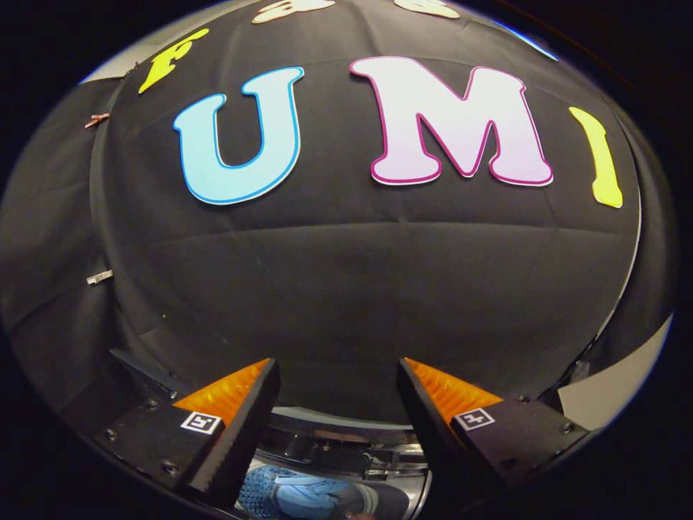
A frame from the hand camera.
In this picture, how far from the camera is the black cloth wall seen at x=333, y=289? 43.2 cm.
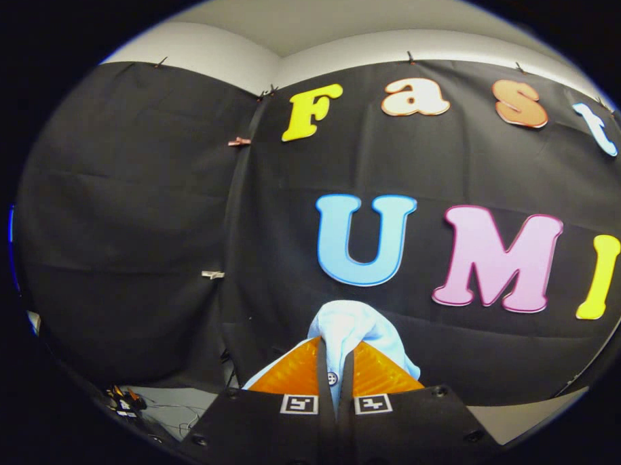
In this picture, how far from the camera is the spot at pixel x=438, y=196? 53.8 cm.
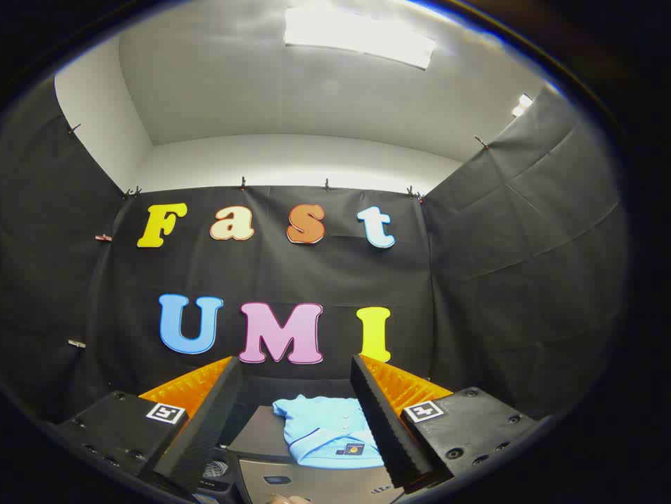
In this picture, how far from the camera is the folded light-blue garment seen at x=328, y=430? 31.0 cm.
